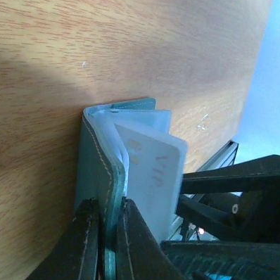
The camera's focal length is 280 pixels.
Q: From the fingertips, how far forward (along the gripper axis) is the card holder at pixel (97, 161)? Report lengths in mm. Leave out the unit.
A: 15
